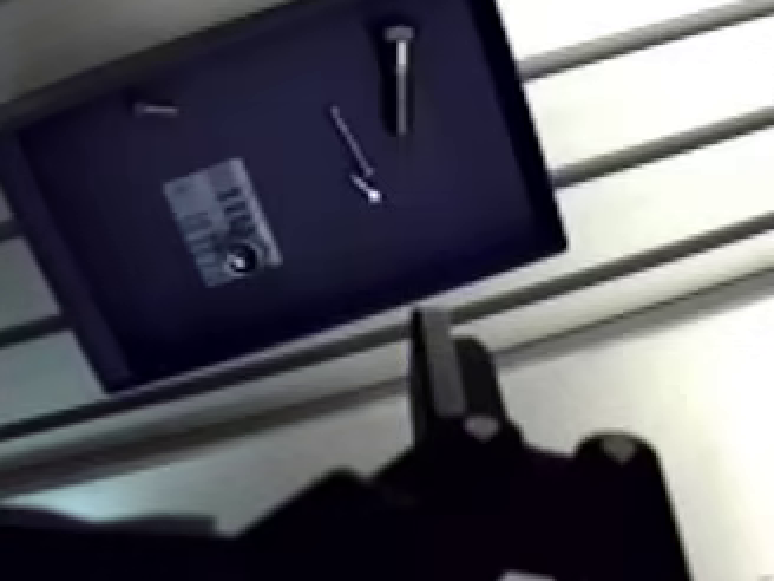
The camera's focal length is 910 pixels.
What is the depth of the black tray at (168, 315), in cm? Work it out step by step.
Actual span ≈ 20.8 cm
Edge pixels: (38, 257), (521, 95)
Span in the image = √((521 − 38)² + (257 − 95)²) = 509 px
Depth = focal length × actual span ÷ span in the image = 910 × 20.8 ÷ 509 = 37.2 cm
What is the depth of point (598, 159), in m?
0.38
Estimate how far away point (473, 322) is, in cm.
40.8
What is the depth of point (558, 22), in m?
0.36
